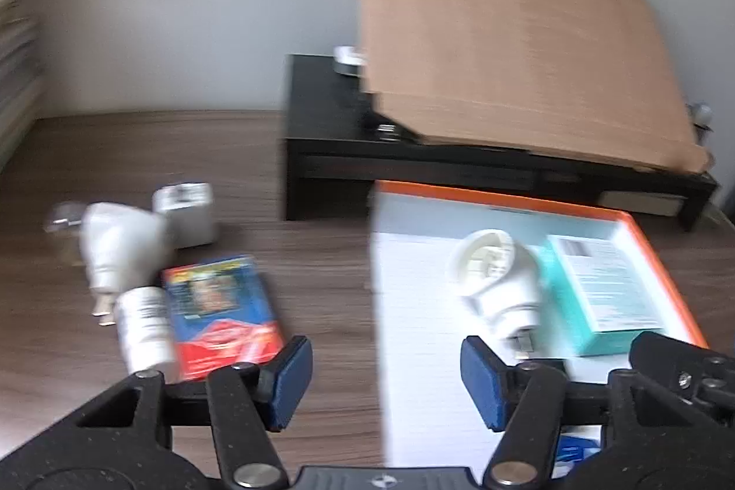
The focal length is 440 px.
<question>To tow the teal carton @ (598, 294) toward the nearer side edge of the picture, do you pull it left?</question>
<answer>No.</answer>
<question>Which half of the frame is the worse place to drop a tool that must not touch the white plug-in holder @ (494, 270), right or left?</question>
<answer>Right.</answer>
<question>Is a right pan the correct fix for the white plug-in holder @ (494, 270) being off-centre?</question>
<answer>Yes.</answer>
